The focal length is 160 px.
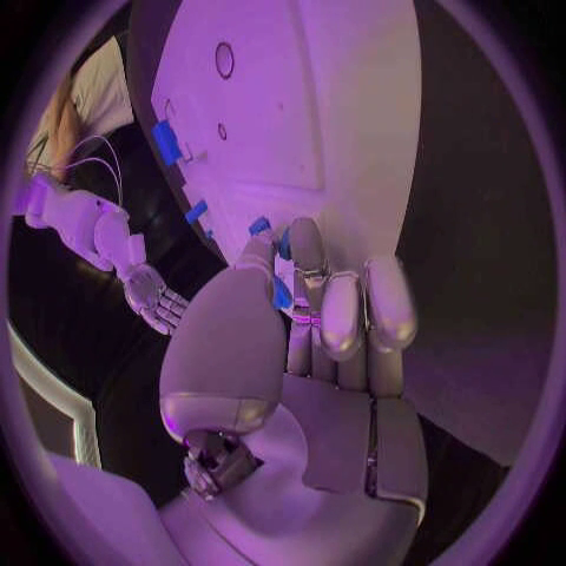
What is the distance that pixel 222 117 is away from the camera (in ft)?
0.317

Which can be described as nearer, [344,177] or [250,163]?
[344,177]

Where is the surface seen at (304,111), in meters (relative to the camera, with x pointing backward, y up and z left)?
(-0.063, 0.070, -0.011)

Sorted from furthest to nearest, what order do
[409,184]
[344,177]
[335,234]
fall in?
1. [335,234]
2. [344,177]
3. [409,184]

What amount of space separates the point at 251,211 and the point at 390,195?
0.132 metres

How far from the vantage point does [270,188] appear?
0.121 metres

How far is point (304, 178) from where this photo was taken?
0.293 feet

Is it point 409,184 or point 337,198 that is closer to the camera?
point 409,184

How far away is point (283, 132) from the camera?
7.7cm

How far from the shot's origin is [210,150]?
5.61 inches

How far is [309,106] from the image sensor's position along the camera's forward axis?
0.198ft

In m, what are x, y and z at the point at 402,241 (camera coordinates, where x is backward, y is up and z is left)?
(-0.078, 0.020, -0.071)

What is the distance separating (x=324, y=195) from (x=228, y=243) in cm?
24.3

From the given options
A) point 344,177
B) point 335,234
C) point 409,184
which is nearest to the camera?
point 409,184

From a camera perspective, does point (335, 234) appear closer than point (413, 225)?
No

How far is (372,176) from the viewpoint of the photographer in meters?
0.068

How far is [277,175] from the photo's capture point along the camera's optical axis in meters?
0.101

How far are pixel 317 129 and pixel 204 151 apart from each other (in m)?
0.147

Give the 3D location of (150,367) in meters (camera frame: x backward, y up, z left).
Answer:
(-0.692, -0.398, 0.785)

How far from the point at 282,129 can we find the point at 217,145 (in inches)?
3.53

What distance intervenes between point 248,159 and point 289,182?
0.042 meters

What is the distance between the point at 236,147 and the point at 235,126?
0.016 m

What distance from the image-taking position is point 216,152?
137mm
